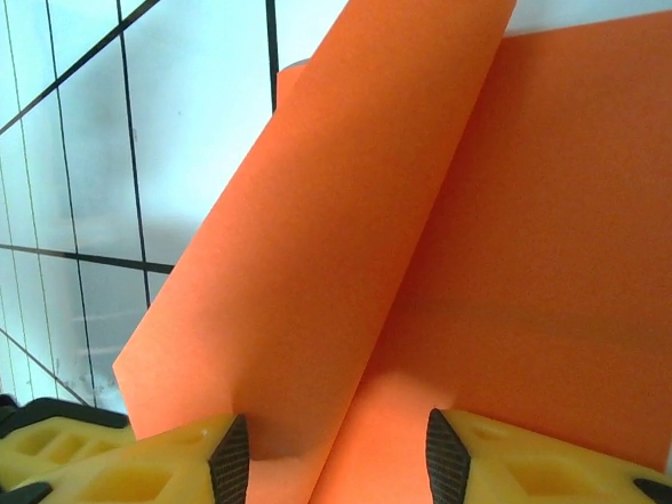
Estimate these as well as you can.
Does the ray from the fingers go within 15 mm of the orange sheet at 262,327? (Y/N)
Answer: N
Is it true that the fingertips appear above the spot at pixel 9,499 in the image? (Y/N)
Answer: Y
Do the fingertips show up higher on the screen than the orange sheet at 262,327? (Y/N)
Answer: N
